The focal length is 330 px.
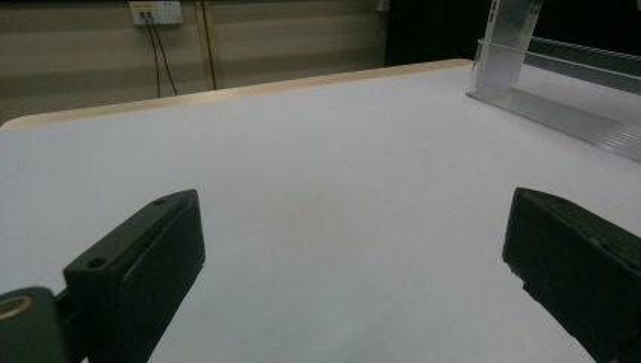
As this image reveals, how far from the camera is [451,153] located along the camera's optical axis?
312mm

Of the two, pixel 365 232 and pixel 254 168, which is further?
pixel 254 168

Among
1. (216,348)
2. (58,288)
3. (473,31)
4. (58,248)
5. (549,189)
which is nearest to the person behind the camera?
(216,348)

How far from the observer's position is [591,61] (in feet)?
1.27

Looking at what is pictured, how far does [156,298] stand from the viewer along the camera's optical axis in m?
0.07

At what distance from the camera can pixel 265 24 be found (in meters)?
1.44

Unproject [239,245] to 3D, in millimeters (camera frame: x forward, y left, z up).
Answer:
(204, 50, -41)

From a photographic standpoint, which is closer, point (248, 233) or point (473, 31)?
point (248, 233)

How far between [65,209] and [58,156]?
8.6 centimetres

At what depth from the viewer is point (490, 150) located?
32.1cm

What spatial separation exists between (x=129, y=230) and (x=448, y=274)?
0.17m

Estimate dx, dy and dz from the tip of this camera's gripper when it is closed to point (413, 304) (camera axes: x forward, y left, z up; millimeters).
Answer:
(62, -39, -60)

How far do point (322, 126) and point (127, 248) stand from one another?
299mm

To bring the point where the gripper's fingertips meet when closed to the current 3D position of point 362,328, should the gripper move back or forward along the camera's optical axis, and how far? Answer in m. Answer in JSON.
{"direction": "forward", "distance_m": 0.050}

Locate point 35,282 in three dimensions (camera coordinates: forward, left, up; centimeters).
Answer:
(17.6, 15.4, -5.5)

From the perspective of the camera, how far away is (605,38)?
799mm

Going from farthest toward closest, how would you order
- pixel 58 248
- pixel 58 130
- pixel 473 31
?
1. pixel 473 31
2. pixel 58 130
3. pixel 58 248

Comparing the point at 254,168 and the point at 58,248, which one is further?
the point at 254,168

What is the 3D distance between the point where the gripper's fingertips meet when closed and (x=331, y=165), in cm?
17.5

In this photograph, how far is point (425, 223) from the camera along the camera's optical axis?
0.23 metres

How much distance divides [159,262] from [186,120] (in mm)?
309

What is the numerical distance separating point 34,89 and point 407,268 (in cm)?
141.5

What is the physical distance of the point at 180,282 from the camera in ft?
0.27

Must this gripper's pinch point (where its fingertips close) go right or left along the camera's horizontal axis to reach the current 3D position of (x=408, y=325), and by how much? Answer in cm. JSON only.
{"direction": "right", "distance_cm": 3.4}

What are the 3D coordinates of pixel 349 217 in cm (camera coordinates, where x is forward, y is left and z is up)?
(23.0, -2.1, -2.5)

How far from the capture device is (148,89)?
51.16 inches

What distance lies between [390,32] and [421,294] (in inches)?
54.53
